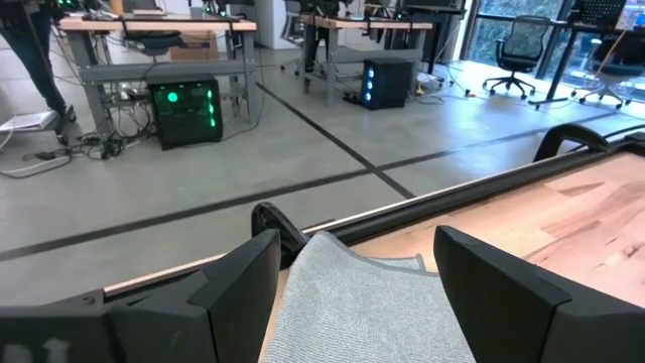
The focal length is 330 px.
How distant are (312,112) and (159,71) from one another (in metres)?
1.408

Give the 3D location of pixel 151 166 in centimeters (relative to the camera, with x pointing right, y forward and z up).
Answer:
(-116.1, 216.4, 11.9)

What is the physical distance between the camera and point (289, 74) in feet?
14.558

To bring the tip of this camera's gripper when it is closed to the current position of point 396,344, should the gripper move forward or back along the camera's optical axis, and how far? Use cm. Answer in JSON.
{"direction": "forward", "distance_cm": 12.7}

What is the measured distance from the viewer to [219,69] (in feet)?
8.208

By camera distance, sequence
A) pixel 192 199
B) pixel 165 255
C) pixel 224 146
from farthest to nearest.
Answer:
pixel 224 146, pixel 192 199, pixel 165 255

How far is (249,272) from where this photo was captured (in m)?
0.076

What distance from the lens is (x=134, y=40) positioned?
2.271 metres

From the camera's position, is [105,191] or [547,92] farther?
[547,92]

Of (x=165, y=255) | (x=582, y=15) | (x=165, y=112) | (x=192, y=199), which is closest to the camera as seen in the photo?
(x=165, y=255)

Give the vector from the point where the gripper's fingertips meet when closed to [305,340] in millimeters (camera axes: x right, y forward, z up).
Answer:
(-24, 118, -90)

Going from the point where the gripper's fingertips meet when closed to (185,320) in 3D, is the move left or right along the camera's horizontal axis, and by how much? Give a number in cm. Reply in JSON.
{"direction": "left", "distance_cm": 3.2}

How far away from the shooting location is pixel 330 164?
7.489 feet

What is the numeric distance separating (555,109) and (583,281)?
14.205ft

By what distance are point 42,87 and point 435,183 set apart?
293.4 cm

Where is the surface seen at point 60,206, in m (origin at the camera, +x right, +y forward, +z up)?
(-1.438, 1.753, -0.116)

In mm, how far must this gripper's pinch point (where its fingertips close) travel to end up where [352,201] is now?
1811

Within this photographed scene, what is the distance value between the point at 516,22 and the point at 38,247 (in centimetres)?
499.3

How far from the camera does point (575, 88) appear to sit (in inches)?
163.77

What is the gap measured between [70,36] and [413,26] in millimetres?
2805

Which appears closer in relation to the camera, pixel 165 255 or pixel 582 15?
pixel 165 255

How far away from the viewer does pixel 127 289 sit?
26.4cm

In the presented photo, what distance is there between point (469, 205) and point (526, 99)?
14.472 feet

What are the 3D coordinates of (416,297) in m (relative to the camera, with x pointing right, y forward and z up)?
(0.078, 0.279, -0.097)

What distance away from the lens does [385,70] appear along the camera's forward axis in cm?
319.3

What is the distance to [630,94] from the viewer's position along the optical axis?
146.38 inches

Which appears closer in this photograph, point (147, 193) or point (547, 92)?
point (147, 193)
